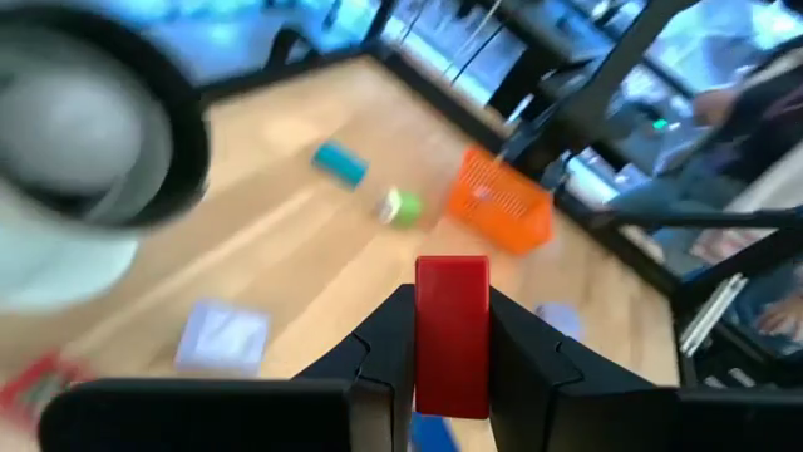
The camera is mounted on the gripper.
Tell me how wide the lavender charger block at (223,338) is. Reply in plain English.
About 5.7 centimeters.
I need the actual distance from the red block at (453,288) to the lavender charger block at (223,338), not the on-screen one. Reply in plain English.
Best guess: 25.6 centimeters.
How far away does the lavender charger block at (223,338) sit from the point where this was shot? Reply in plain English.
It's about 29.1 centimeters away.
